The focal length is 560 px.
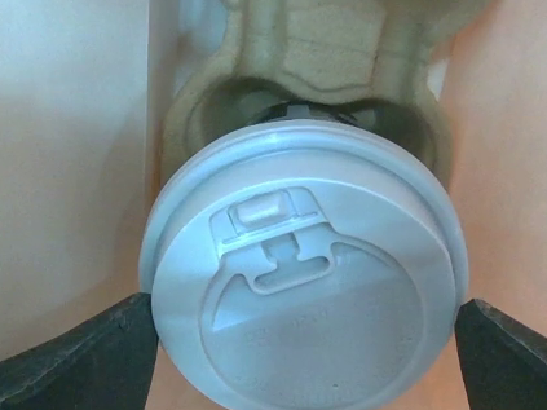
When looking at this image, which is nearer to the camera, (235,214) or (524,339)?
(524,339)

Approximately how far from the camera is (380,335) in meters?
0.143

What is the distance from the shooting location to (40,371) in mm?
92

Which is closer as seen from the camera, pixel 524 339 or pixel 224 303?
pixel 524 339

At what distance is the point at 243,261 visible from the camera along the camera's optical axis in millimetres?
135

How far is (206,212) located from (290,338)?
4.1 cm

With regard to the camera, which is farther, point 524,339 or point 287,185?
point 287,185

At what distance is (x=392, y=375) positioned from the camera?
0.146 metres

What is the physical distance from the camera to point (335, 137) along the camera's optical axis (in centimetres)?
13.6

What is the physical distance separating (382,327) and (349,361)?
0.014 m

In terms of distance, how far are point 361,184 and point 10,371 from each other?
7.9cm

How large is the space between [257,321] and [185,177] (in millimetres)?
40

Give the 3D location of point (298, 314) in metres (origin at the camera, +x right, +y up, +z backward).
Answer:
(0.007, -0.028, -0.142)

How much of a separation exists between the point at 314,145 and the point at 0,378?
8.2 cm

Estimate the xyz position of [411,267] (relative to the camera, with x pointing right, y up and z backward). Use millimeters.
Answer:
(34, -15, -132)

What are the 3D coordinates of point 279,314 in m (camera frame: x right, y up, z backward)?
(0.002, -0.028, -0.142)

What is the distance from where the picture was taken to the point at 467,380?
0.131m

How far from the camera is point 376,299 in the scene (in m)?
0.139

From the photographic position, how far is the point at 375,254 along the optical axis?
134mm

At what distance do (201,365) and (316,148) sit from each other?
0.208 feet

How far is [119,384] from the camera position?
0.120 metres
